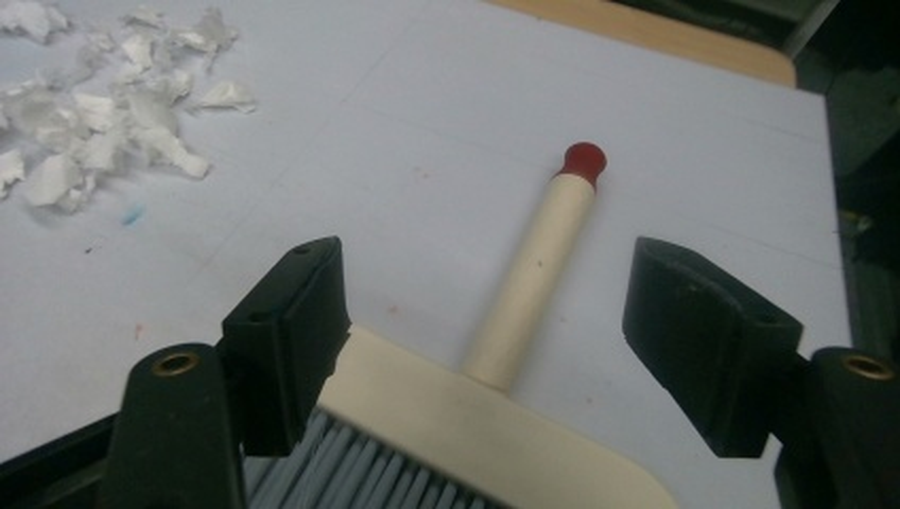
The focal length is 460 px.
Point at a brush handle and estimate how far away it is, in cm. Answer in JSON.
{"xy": [497, 350], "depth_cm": 18.1}
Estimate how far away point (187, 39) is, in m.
0.288
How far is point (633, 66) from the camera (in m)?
0.316
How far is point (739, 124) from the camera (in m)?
0.293
